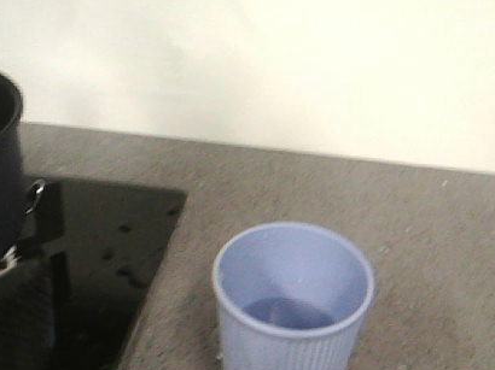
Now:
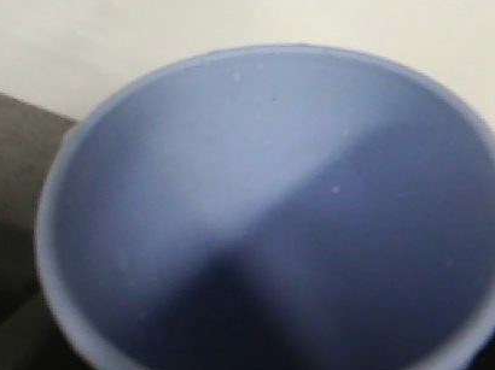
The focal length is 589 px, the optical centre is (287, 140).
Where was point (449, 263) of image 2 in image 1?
on the gripper
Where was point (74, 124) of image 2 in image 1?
[177, 140]
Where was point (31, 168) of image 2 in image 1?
[157, 164]
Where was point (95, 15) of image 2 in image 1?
[173, 59]
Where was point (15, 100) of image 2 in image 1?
[138, 134]
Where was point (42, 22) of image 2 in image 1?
[143, 74]
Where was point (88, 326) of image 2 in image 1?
on the gripper
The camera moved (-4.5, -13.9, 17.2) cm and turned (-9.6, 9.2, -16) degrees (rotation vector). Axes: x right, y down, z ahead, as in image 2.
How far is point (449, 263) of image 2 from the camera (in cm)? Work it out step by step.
Same point in image 1: it moves with the camera, so can't triangulate
Depth ≈ 13.1 cm
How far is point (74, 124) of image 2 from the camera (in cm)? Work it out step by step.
Same point in image 1: (177, 140)
Lens distortion: small
Corrected for the turn = (177, 140) rotated by (9.6, -9.2, 16) degrees = (92, -7)
Shift in y = -7 - 124 = -131 px
Pixels from centre = -7 - 140 = -147 px
Depth = (focal length * move down - pixels from centre * move ahead) / shift = (589 * (-13.9) - (-147) * 17.2) / (-131) = (-8187.1 - (-2528.4)) / (-131) = -5658.7 / (-131) = 43.2 cm
